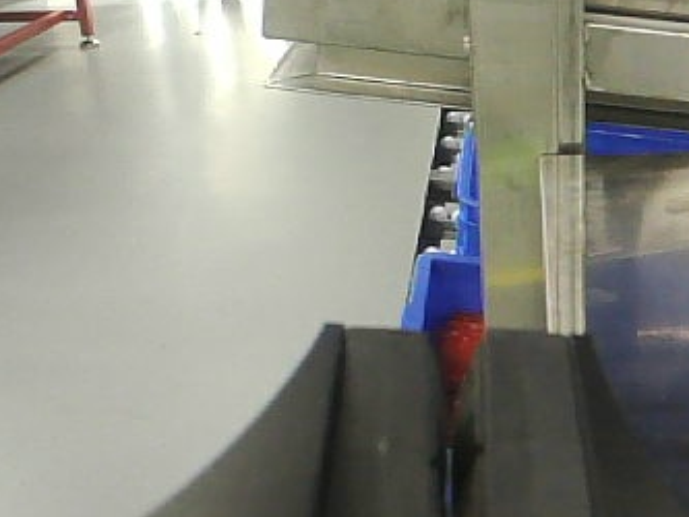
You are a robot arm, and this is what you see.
measured depth of pixel <183, 216> (feet) = 8.0
measured depth of pixel <512, 309> (feet) = 1.9
measured depth of pixel <338, 458> (feet) = 0.3
